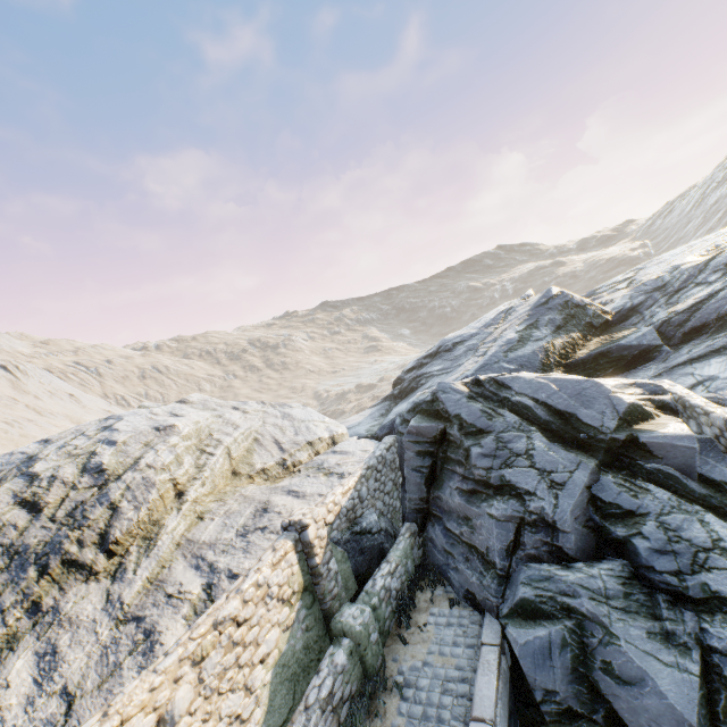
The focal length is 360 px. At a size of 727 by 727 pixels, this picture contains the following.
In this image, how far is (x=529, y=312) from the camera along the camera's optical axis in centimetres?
1530

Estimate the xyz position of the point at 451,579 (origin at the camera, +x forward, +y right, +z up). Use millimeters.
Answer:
(9156, 2218, -5451)

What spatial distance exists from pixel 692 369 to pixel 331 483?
39.0ft

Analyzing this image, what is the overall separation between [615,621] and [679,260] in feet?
58.4

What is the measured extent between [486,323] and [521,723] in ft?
47.4

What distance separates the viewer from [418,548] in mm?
10648

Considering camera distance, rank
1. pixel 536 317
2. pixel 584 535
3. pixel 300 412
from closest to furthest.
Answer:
pixel 584 535 → pixel 536 317 → pixel 300 412

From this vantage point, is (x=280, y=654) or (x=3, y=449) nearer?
(x=280, y=654)

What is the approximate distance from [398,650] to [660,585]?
513 cm

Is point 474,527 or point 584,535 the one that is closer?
point 584,535

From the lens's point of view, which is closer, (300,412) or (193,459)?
(193,459)

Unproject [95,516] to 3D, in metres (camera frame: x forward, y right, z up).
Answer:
(10.11, -7.44, -4.25)

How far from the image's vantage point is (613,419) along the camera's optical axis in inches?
329

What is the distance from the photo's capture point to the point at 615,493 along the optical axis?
24.4ft

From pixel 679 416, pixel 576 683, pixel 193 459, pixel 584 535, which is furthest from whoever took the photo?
pixel 193 459

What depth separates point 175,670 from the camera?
4.98 m

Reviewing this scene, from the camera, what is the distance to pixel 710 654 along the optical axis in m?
5.67

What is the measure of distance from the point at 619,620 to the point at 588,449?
3.40 metres

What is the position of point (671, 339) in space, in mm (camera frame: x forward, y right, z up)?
(13156, 11162, 884)

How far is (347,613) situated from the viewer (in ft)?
24.5

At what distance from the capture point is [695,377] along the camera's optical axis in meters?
10.7

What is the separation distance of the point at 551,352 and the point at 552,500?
768cm

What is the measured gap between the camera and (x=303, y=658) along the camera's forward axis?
23.0 feet
